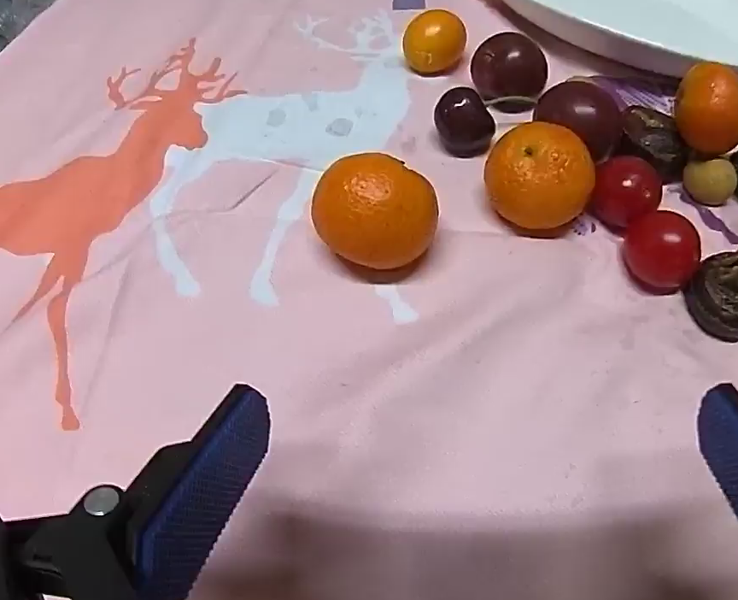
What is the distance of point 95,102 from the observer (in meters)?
0.274

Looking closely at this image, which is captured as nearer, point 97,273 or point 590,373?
point 590,373

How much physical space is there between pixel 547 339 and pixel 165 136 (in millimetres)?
208

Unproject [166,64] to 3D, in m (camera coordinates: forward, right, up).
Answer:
(0.289, -0.134, 0.140)

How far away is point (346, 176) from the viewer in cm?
17.5

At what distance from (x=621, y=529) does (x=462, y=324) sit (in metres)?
0.088

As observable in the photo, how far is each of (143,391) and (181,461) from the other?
0.096 metres

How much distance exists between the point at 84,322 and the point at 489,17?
297mm

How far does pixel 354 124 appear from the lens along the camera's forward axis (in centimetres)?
25.0

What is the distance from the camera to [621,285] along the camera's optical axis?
0.607ft

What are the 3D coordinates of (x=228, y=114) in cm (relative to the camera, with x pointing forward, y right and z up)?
(25.8, -7.7, 9.3)

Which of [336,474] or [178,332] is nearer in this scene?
[336,474]

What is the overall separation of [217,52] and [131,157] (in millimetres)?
100

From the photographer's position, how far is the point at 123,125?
0.256 m

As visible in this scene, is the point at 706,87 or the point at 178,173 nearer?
the point at 706,87

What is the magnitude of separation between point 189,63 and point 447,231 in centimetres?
20.1

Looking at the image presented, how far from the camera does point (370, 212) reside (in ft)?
0.567

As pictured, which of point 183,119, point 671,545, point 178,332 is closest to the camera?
point 671,545

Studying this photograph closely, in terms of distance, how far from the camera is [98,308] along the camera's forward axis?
0.190m

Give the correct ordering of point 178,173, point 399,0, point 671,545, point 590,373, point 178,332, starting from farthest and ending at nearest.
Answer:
point 399,0
point 178,173
point 178,332
point 590,373
point 671,545

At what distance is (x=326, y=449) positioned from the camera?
159mm

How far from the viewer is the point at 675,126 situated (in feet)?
0.689

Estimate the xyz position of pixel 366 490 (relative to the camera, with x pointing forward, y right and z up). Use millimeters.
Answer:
(151, -3, -57)
